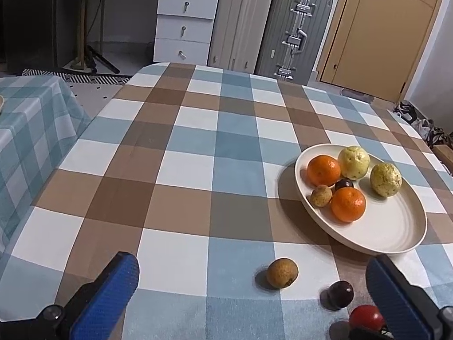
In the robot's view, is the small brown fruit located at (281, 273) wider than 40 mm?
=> no
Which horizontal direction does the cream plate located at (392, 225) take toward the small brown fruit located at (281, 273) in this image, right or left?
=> left
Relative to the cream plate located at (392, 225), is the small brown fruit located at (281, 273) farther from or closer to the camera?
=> closer
